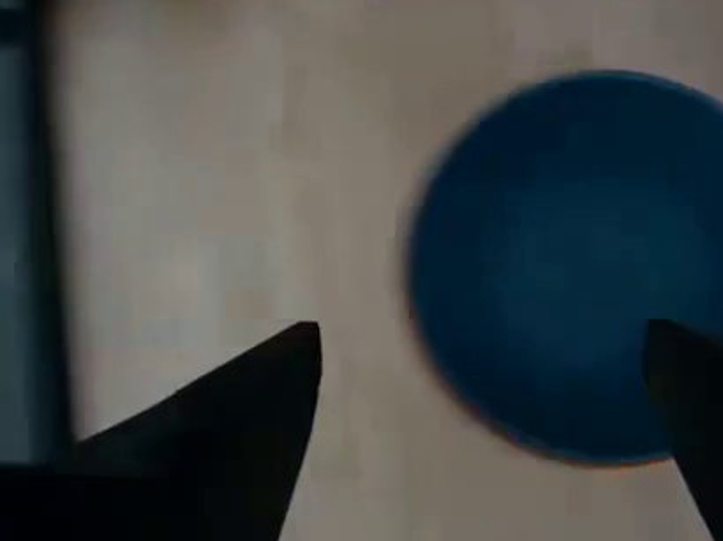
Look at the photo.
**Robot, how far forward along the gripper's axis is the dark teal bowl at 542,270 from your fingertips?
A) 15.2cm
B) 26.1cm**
A) 15.2cm

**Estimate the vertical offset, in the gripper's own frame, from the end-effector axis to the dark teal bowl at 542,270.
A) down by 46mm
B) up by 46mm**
A) down by 46mm

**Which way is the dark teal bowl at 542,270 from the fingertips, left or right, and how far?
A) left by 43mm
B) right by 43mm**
B) right by 43mm

